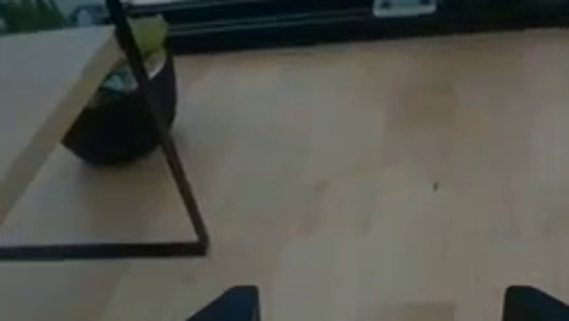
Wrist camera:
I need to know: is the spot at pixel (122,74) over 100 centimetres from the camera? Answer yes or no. No
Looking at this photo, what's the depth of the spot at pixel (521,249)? ~0.372 metres
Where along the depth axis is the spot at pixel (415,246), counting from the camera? ~0.389 metres
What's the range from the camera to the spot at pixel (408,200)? ~0.422 metres
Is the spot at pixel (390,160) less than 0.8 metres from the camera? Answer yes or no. Yes
